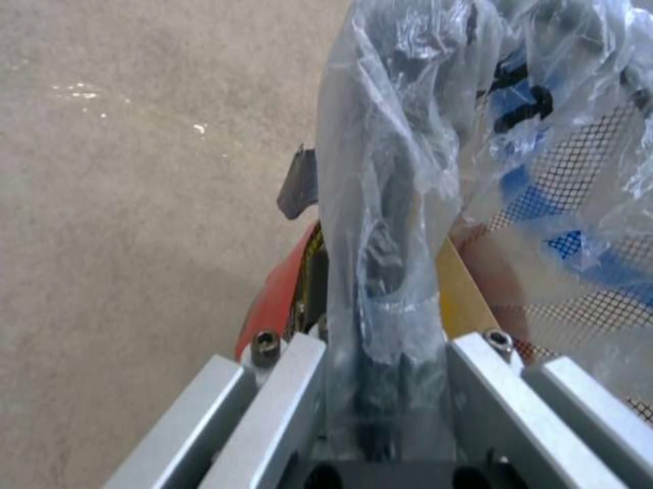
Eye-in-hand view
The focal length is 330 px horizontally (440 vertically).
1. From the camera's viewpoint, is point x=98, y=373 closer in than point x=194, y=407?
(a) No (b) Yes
a
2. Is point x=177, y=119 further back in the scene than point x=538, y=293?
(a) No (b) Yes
b
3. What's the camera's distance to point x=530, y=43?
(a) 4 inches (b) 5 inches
b
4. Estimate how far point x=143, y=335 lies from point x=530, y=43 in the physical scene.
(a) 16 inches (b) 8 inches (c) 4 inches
a
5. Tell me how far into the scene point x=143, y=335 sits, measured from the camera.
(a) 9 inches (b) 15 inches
b
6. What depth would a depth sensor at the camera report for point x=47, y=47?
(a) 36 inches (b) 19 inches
b
